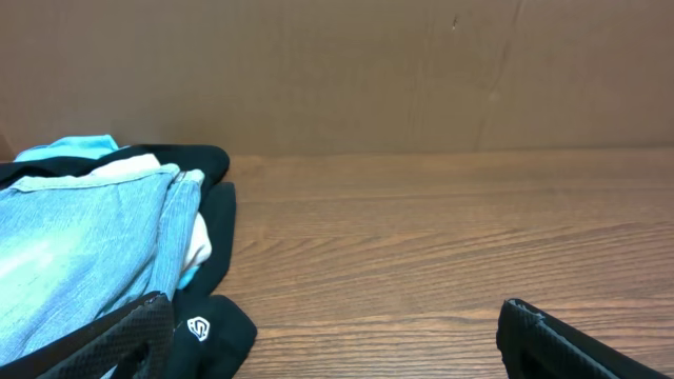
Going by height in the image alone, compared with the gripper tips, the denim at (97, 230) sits higher.
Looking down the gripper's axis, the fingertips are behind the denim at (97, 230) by 23.2 cm.
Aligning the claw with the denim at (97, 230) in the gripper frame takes 25.4 cm to the left and 12.3 cm down.
